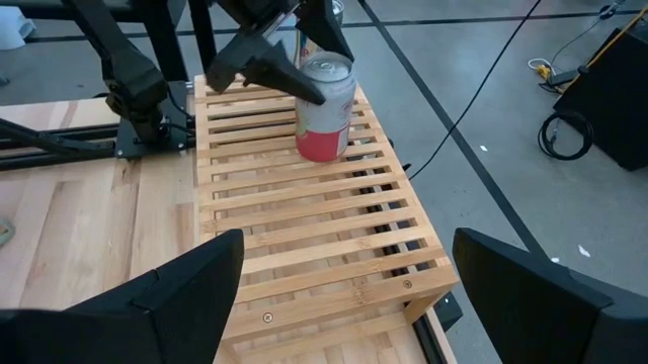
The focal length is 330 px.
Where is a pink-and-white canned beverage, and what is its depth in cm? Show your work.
Pixel: (322, 119)
Edges: (315, 161), (332, 53)
Size in pixels = sqrt((332 - 315)^2 + (161 - 53)^2) = 109 px
Real size ≈ 13.0 cm
Depth = focal length * real size / size in pixels = 330 * 13.0 / 109 = 39.4 cm
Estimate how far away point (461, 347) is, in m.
1.226
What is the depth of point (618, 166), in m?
1.933
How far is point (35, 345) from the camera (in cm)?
3.8
